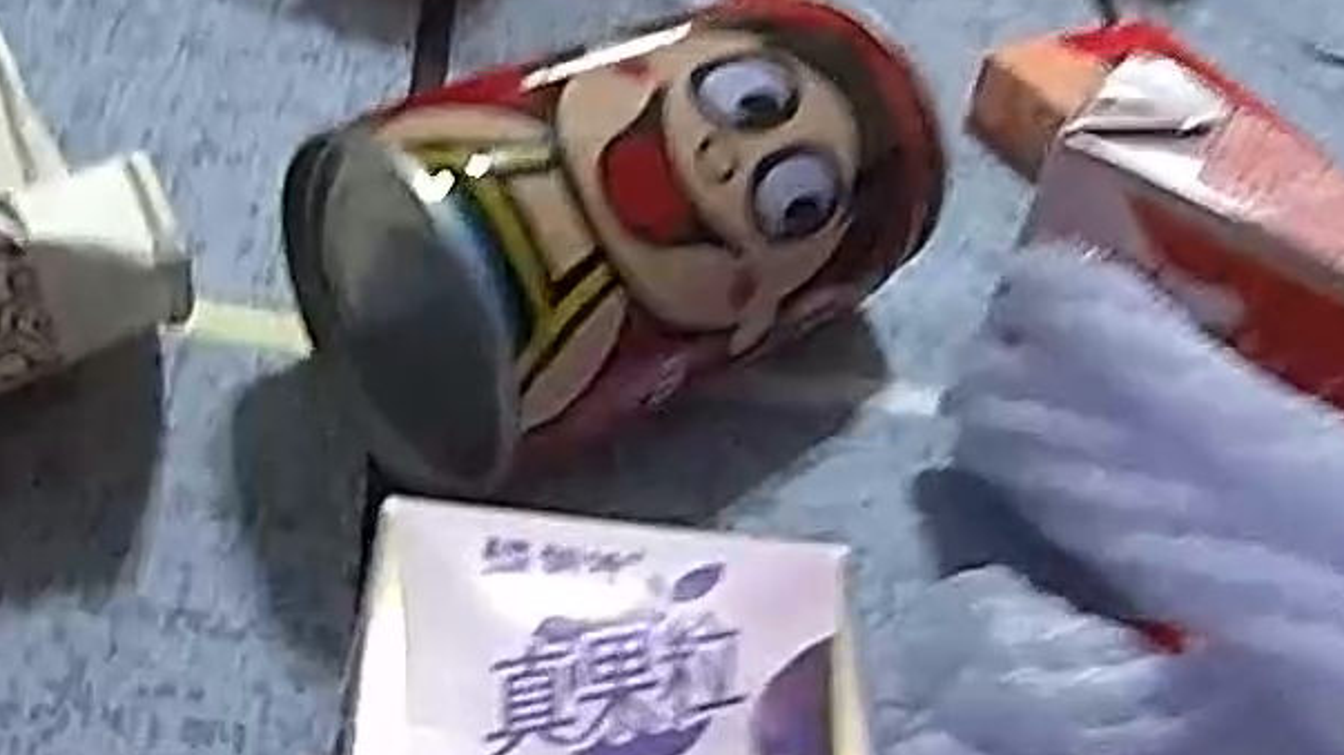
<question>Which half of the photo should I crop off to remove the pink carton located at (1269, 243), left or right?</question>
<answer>right</answer>
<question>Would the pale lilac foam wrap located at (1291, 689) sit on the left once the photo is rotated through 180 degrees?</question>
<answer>yes</answer>
